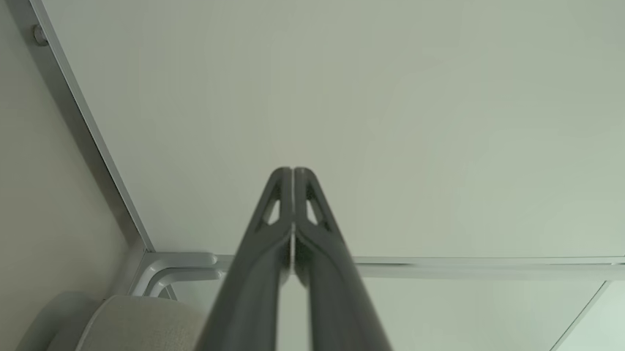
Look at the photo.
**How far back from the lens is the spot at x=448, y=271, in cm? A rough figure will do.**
about 86 centimetres

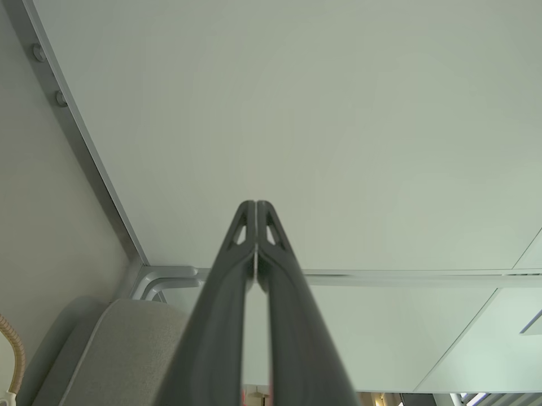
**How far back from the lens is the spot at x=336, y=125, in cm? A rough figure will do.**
about 56 centimetres

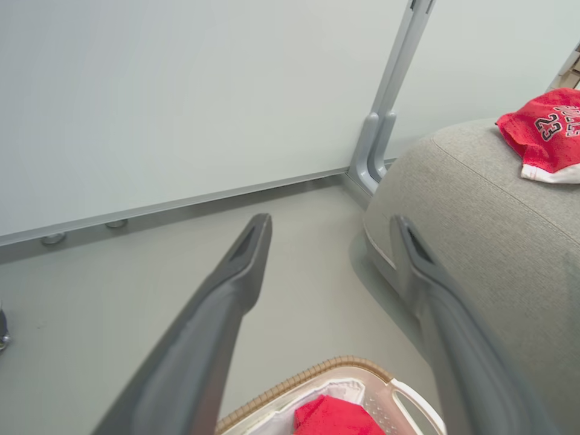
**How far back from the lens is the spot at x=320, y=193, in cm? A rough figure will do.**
about 81 centimetres

